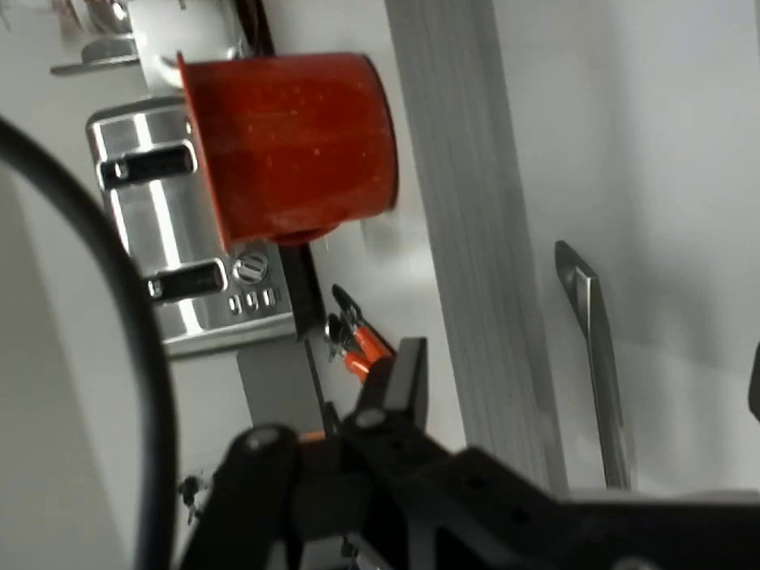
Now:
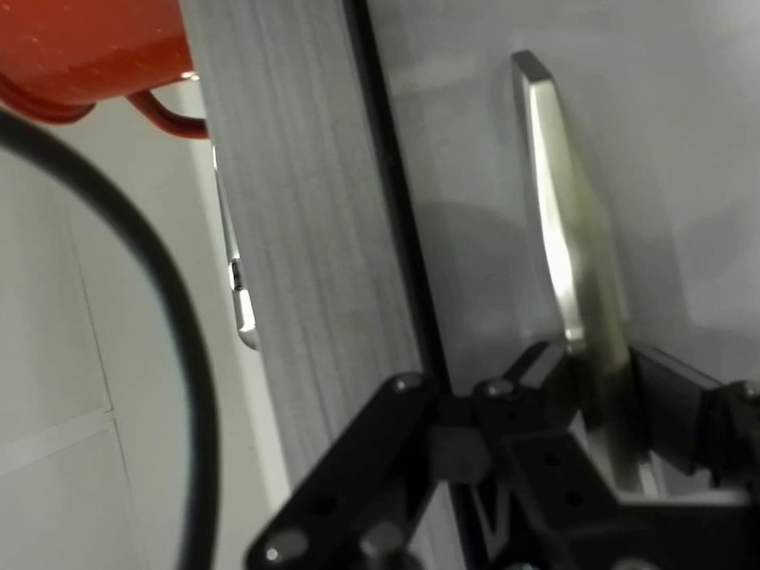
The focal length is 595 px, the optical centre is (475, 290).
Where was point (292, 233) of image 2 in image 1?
[482, 348]
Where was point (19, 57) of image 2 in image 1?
[260, 225]
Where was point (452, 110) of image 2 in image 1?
[533, 271]
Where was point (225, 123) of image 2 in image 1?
[449, 292]
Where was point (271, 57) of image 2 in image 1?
[472, 257]
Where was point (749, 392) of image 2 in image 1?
on the gripper
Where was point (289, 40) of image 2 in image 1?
[482, 248]
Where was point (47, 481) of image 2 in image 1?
out of view
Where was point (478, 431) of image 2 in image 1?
on the gripper
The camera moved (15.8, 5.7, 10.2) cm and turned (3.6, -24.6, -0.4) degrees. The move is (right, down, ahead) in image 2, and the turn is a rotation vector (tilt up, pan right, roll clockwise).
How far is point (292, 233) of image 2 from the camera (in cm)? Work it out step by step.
Same point in image 1: (482, 348)
Lens distortion: small
Without the rotation = (482, 348) rotated by (-3.6, 24.6, 0.4) degrees = (757, 396)
Shift in x = 757 − 292 = 465 px
Pixels from centre = 757 − 475 = 282 px
Depth = (focal length × move right − pixels from centre × move ahead) / shift = (595 × 15.8 − 282 × 10.2) / 465 = (9401 − 2876.4) / 465 = 6524.6 / 465 = 14.0 cm
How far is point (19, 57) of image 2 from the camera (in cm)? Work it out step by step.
Same point in image 1: (260, 225)
Lens distortion: small
Without the rotation = (260, 225) rotated by (-3.6, 24.6, 0.4) degrees = (525, 265)
Shift in x = 525 − 19 = 506 px
Pixels from centre = 525 − 475 = 50 px
Depth = (focal length × move right − pixels from centre × move ahead) / shift = (595 × 15.8 − 50 × 10.2) / 506 = (9401 − 510) / 506 = 8891 / 506 = 17.6 cm
